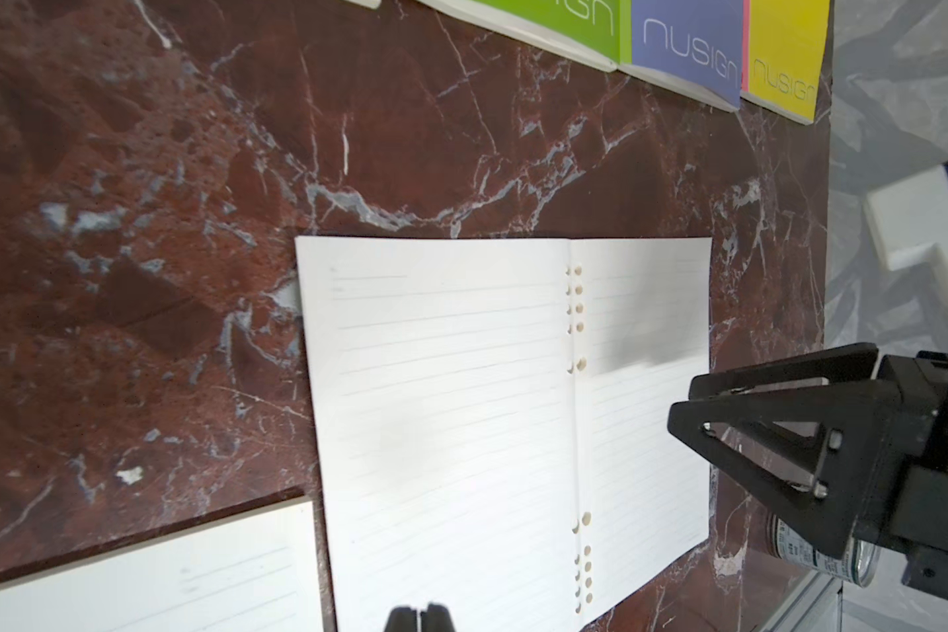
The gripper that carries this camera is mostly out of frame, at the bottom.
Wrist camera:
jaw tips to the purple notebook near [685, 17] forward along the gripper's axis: 10.6 in
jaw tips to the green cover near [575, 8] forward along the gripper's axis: 8.0 in
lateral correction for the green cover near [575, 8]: right
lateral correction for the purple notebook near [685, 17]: right
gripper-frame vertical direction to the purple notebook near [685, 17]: up
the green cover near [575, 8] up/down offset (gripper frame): up 5.5 in
